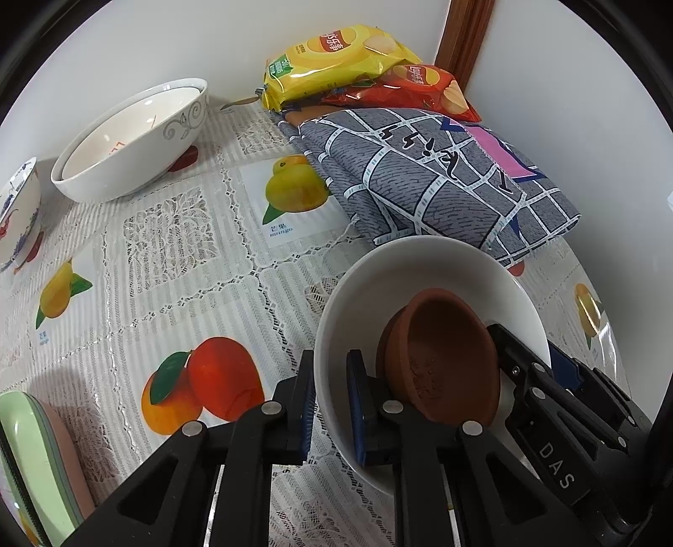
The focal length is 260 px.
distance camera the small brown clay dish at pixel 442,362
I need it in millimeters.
I'd estimate 123 mm.

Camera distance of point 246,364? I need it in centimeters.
Looks like 14.1 cm.

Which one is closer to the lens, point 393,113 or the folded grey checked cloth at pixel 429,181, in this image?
Pretty sure it's the folded grey checked cloth at pixel 429,181.

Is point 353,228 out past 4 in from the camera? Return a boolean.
True

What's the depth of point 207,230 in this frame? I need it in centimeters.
Its depth is about 17.7 cm.

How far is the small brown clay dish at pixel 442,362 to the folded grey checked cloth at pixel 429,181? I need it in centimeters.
About 10.1 cm apart.

